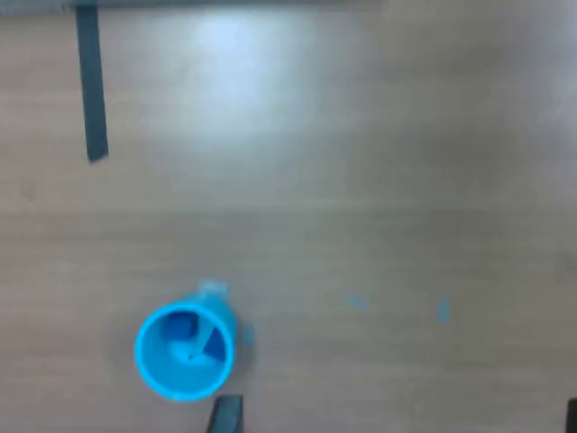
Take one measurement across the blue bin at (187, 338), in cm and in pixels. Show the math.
True size ≈ 9.9 cm
Edges: (170, 303), (207, 395)
Size in the image = √((207 - 170)² + (395 - 303)²) = 99 px
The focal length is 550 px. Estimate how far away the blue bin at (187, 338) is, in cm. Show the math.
Depth = focal length · true size / size in the image = 550 · 9.9 / 99 = 55.0 cm
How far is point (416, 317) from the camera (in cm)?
59.8
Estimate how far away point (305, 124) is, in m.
0.58
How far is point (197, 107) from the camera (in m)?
0.58
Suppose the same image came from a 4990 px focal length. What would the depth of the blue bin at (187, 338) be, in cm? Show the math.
Depth = focal length · true size / size in the image = 4990 · 9.9 / 99 = 499.0 cm
